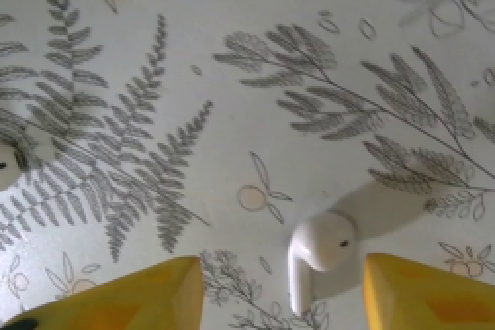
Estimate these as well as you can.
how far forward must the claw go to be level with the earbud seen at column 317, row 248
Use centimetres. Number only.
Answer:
1.4
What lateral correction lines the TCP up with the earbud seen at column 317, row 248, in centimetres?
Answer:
right: 1.0
